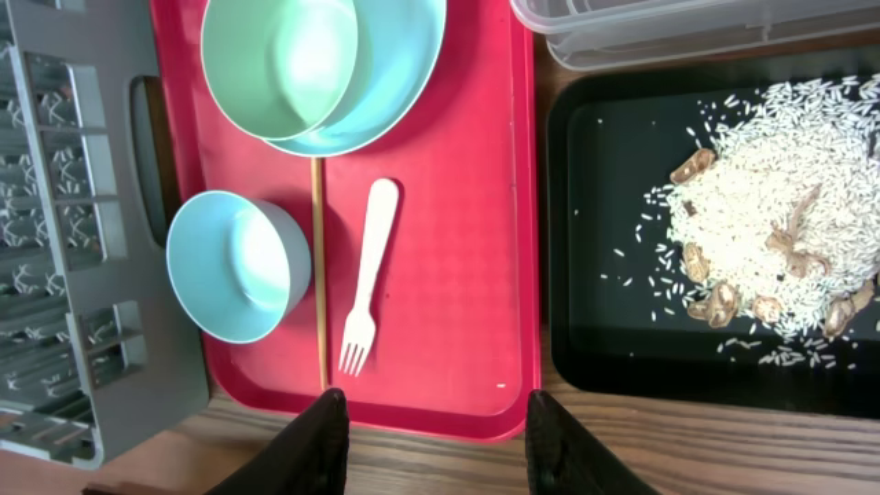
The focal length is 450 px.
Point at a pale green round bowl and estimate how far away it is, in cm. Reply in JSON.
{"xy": [279, 43], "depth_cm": 33.1}
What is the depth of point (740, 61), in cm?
23.9
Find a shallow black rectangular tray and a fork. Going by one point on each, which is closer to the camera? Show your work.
Shallow black rectangular tray: pixel (622, 114), depth ~ 27.2 cm
Fork: pixel (359, 336), depth ~ 35.8 cm
Depths: 27.2 < 35.8
Answer: shallow black rectangular tray
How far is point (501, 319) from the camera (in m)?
0.323
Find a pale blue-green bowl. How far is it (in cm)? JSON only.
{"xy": [402, 25], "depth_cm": 29.8}
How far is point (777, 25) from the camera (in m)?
0.230
